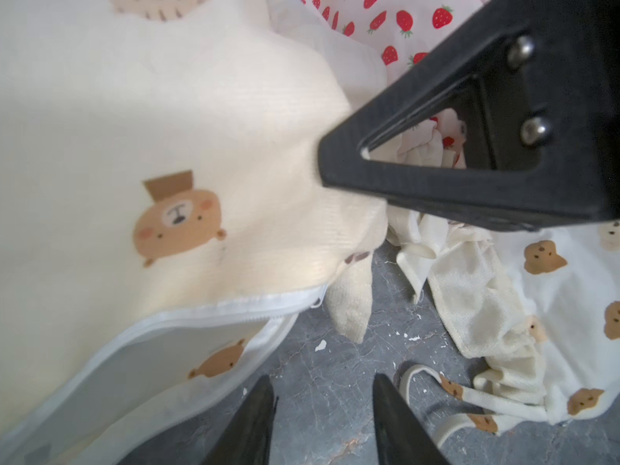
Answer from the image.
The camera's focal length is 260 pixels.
(1) What's the range from the camera to the surface at (481, 257)?
a: 0.27 meters
b: 0.38 meters
c: 0.19 meters
Solution: a
(2) Can you tell how far the surface at (363, 124) is from the camera?
a: 0.17 meters
b: 0.08 meters
c: 0.04 meters
d: 0.02 meters
Solution: b
(3) distance camera the surface at (279, 148)
a: 0.41 meters
b: 0.04 meters
c: 0.09 meters
d: 0.19 meters
Solution: c
(4) Give me the depth of the surface at (143, 447).
a: 0.15 meters
b: 0.09 meters
c: 0.26 meters
Solution: a
(5) Which one is more distant from the lens: the surface at (241, 437) or the surface at (237, 179)?
a: the surface at (237, 179)
b: the surface at (241, 437)
Solution: a
(6) For the log: distance between the surface at (41, 61) and the surface at (279, 148)?
a: 0.10 meters
b: 0.06 meters
Solution: b
(7) Depth of the surface at (41, 61) from the viewer?
a: 0.04 meters
b: 0.01 meters
c: 0.02 meters
d: 0.07 meters
Solution: d
